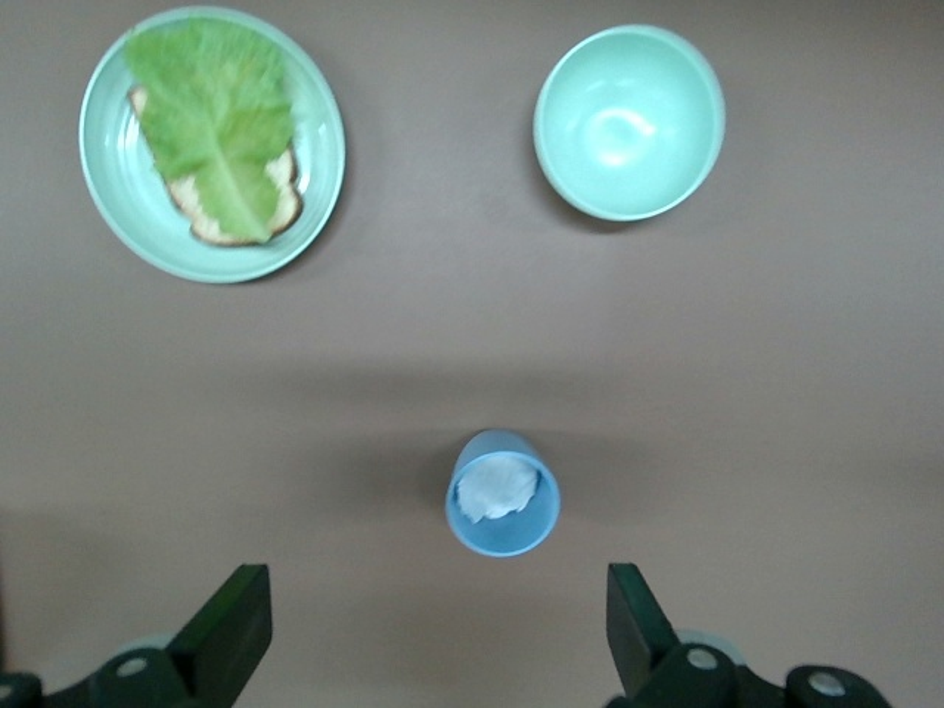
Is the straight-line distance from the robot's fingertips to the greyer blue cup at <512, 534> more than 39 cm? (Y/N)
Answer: N
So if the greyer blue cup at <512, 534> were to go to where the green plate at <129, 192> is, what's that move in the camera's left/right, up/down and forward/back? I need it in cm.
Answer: 30.0 cm left, 26.6 cm up and 0.2 cm forward
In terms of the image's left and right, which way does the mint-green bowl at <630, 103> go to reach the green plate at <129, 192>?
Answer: left
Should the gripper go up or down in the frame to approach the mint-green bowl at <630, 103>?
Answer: up
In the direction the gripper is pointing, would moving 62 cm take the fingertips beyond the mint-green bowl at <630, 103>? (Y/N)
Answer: Y
